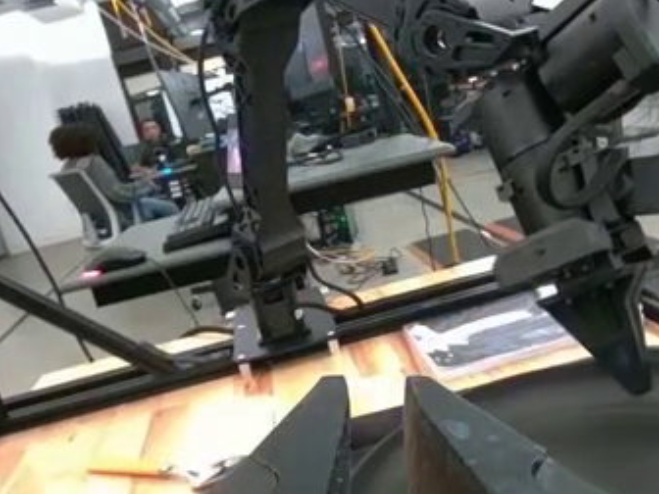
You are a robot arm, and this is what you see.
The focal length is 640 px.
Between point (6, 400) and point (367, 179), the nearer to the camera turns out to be point (6, 400).
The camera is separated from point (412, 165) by 123.0 centimeters.
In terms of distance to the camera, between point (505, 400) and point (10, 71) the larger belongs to point (10, 71).
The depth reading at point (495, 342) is 67.2 centimeters.
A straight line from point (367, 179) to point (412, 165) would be 9.2 centimeters long.
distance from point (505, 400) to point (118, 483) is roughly 36.0 centimeters
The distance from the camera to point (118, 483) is 57.1 centimeters.
